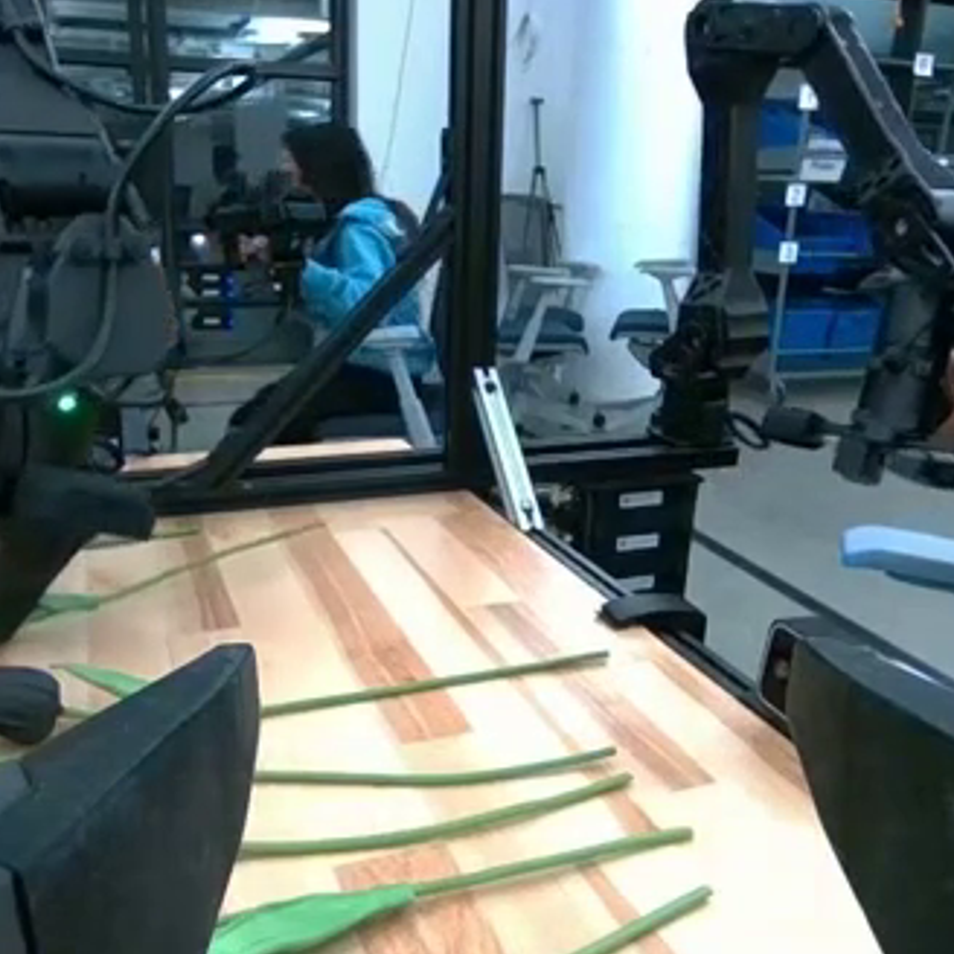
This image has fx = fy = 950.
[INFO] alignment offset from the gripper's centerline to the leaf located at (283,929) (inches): left 3 and down 8
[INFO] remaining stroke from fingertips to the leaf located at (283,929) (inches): 7
